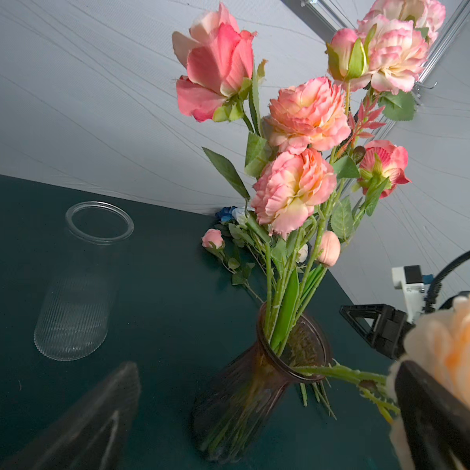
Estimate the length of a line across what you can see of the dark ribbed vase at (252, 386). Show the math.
Actual span ≈ 22.2 cm
Endpoints: (194, 444), (317, 324)
Span in the image = √((317 − 194)² + (444 − 324)²) = 172 px
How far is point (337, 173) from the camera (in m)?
0.250
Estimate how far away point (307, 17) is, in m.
0.612
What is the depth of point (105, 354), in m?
0.385
